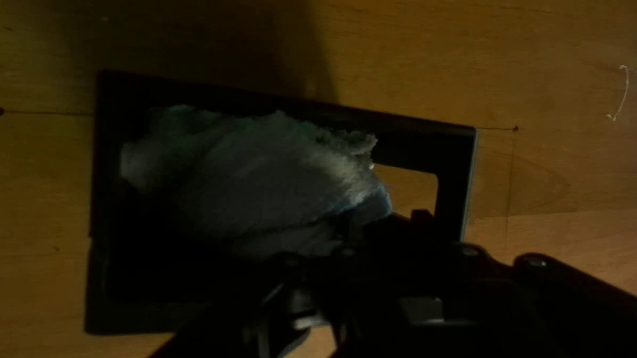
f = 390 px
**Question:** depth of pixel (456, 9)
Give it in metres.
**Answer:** Pixel (456, 9) sits 0.297 metres from the camera.

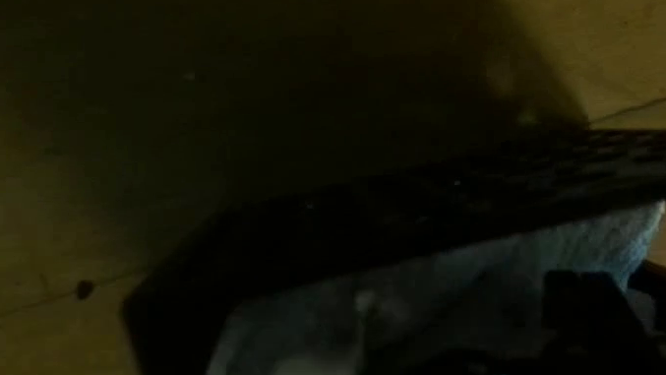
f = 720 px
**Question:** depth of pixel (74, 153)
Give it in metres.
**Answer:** Pixel (74, 153) sits 0.242 metres from the camera.

